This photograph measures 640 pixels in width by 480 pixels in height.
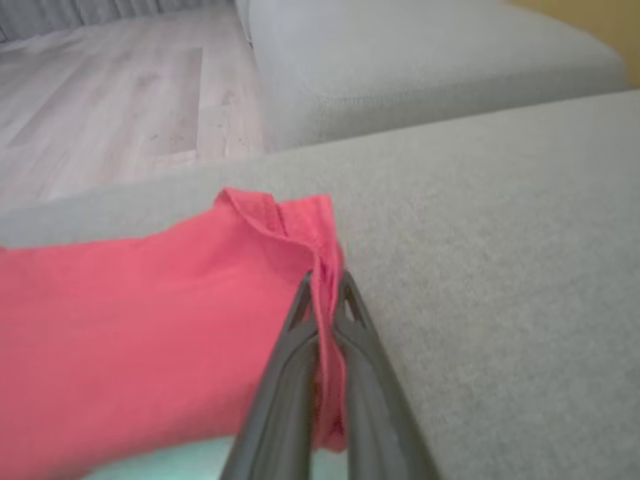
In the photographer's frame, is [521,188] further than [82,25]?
No

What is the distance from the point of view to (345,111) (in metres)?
0.454

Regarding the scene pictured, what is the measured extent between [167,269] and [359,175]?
139mm

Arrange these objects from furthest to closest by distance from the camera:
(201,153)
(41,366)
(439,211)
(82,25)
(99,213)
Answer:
(82,25) → (201,153) → (99,213) → (439,211) → (41,366)

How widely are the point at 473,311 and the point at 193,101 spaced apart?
4.782 feet

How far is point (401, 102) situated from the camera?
456 millimetres

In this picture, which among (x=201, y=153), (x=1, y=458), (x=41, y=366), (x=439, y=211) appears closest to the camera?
(x=1, y=458)

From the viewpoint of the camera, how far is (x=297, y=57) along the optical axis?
21.74 inches

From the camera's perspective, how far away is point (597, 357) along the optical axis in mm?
121

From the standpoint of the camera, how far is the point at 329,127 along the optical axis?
0.463 meters

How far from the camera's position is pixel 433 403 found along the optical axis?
11.7 centimetres

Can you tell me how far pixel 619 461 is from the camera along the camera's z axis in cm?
9.8

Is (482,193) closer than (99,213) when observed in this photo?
Yes

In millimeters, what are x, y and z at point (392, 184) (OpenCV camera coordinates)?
(49, -37, 218)

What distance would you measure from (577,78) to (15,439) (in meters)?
0.706

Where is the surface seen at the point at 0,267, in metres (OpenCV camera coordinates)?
(-0.174, 0.015, 0.172)

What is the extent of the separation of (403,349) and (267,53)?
76.4cm

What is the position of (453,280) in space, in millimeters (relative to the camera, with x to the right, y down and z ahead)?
(64, 19, 155)

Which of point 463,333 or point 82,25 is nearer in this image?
point 463,333

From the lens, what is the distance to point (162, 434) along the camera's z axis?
0.369 feet

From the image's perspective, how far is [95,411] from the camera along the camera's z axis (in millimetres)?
116

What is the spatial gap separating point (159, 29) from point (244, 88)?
151.2cm

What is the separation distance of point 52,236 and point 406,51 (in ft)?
1.605
